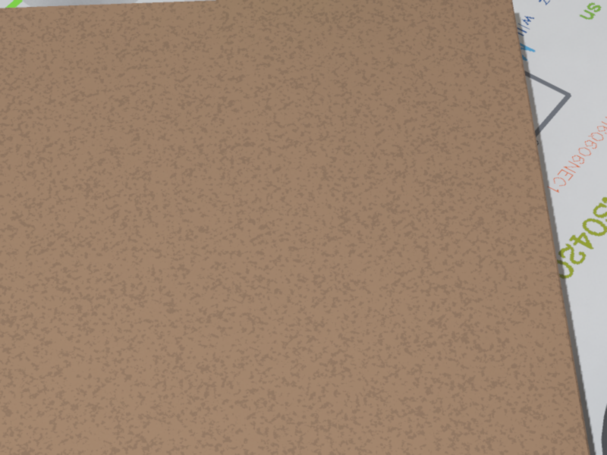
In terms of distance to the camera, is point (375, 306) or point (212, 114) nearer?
point (375, 306)

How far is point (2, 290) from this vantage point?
671mm

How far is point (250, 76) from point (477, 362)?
6.37 inches

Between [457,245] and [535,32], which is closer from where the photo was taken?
[457,245]

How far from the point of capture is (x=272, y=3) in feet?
2.506

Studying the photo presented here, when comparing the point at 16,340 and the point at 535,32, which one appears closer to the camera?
the point at 16,340

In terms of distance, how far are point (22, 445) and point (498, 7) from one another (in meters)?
0.277

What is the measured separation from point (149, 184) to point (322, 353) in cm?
10.2

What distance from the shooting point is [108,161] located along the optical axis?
71.0 centimetres

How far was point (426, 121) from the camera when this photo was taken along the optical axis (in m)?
0.722

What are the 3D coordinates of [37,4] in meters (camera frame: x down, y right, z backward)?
(-0.097, -0.115, -0.797)

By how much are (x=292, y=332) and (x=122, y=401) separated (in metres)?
0.066

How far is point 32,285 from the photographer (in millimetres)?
672

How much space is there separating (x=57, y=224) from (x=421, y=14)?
18.0cm

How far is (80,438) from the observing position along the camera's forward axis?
0.631 metres

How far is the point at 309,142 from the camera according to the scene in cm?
71.6

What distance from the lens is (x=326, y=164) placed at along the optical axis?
70.9 cm

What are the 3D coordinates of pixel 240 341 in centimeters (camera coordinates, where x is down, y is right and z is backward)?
(4.1, -2.3, -65.6)

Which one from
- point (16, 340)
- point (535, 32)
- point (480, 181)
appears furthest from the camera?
point (535, 32)

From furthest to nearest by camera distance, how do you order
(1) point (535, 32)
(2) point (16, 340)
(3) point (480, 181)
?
(1) point (535, 32) > (3) point (480, 181) > (2) point (16, 340)

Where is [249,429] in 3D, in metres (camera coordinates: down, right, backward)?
(0.070, -0.019, -0.633)

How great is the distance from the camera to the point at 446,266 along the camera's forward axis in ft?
2.222

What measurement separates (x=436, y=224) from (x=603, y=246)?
0.073 meters
